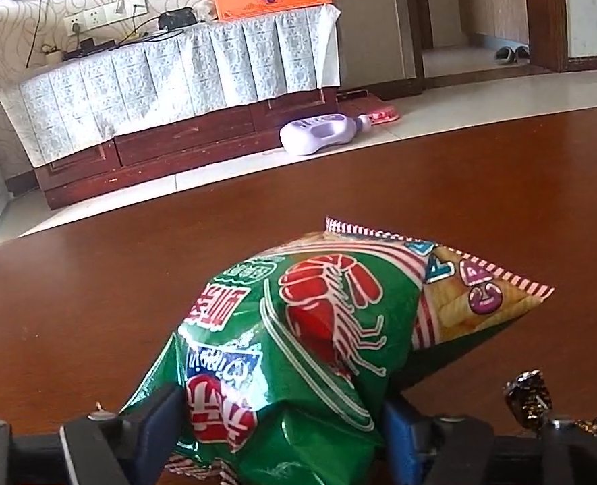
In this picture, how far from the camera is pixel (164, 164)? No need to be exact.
Approximately 177 cm

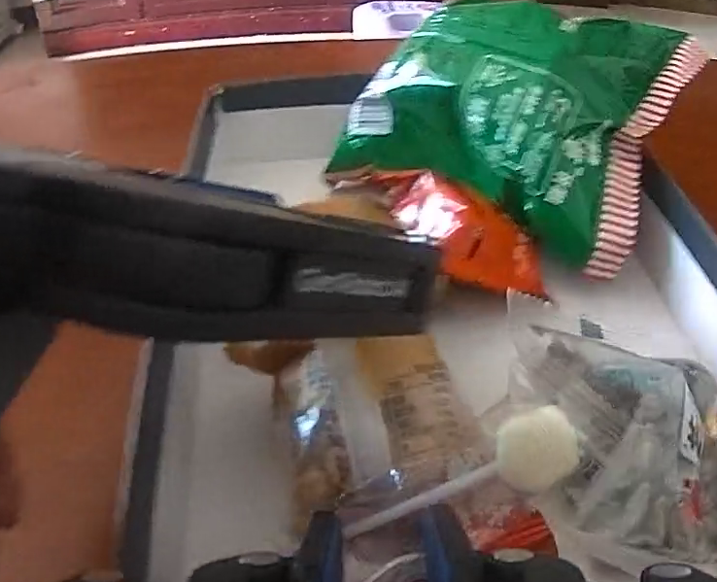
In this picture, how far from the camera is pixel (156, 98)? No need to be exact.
Approximately 40 cm

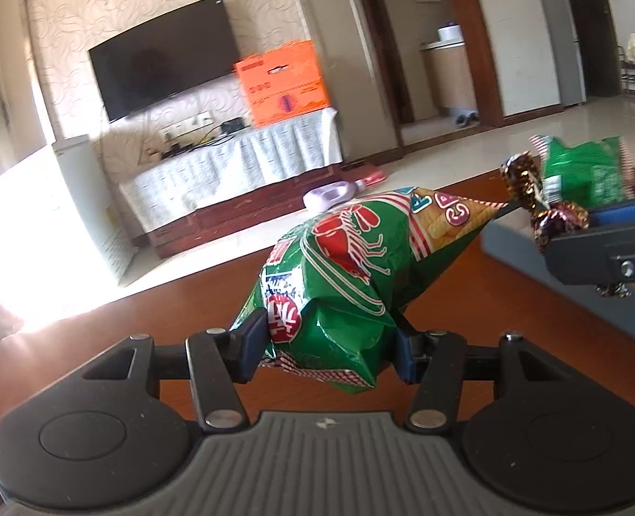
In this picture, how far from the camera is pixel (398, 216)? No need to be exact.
Approximately 12 cm

